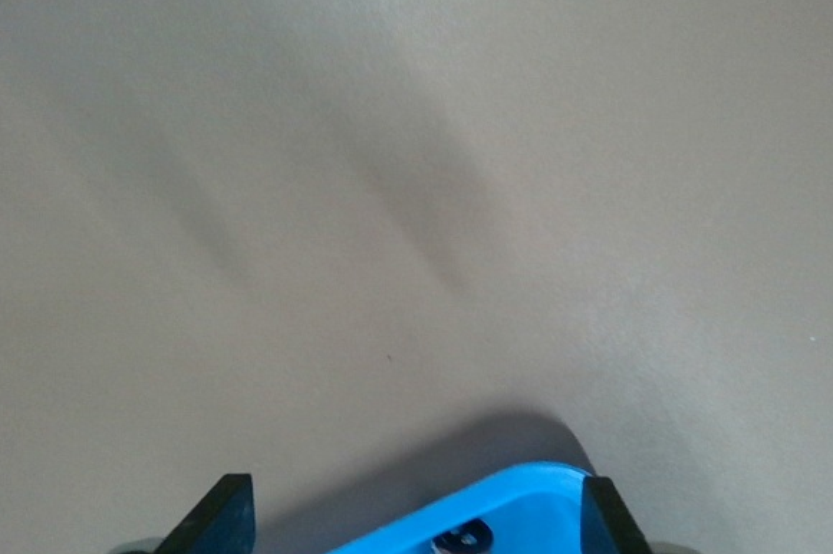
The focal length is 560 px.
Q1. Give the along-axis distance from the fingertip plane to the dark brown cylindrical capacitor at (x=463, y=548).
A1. about 9 cm

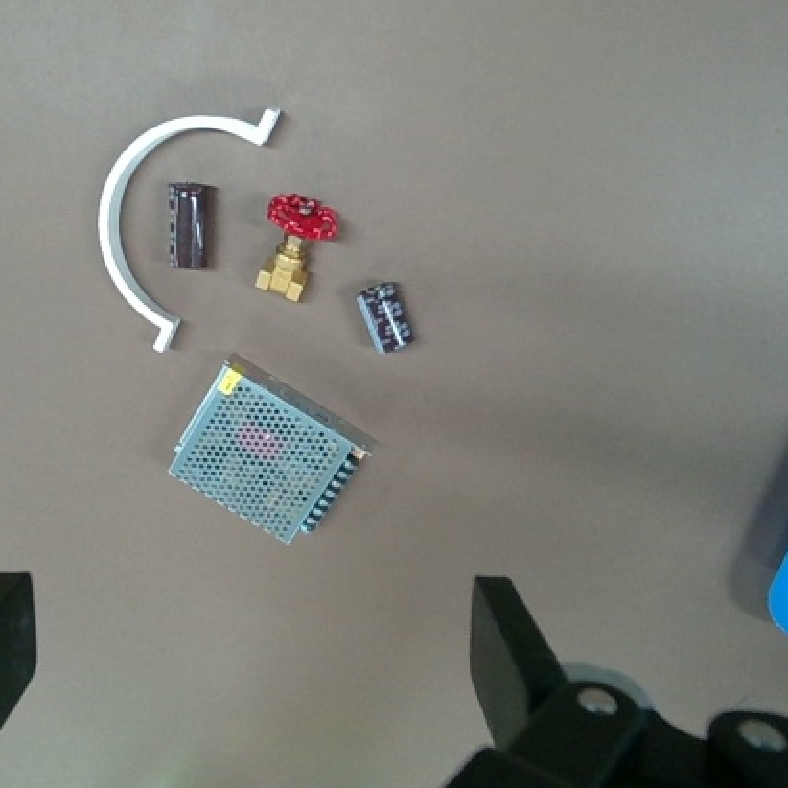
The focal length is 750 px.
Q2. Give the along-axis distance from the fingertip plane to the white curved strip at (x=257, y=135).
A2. about 38 cm

